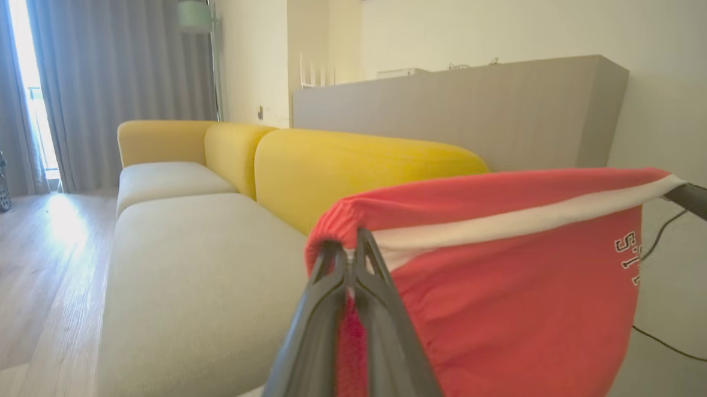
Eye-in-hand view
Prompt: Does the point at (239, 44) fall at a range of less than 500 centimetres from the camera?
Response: Yes

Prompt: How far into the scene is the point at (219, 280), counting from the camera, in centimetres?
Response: 66.6

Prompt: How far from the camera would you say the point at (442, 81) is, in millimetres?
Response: 947

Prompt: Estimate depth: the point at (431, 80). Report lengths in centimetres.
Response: 97.7

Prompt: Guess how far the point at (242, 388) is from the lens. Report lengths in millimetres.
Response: 481

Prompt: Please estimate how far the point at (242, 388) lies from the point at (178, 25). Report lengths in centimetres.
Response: 378.7

